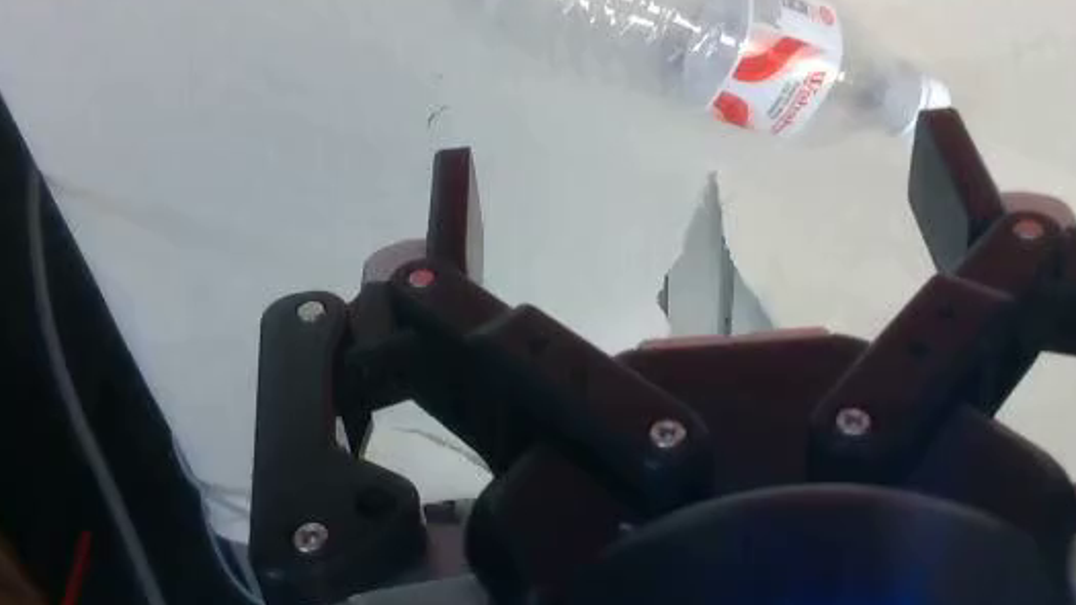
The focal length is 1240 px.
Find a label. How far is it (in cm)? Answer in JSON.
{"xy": [790, 60], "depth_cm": 55.7}
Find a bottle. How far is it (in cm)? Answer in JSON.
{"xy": [697, 29], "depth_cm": 55.8}
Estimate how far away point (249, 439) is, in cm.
87.8
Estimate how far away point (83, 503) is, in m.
1.20
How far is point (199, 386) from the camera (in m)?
0.83
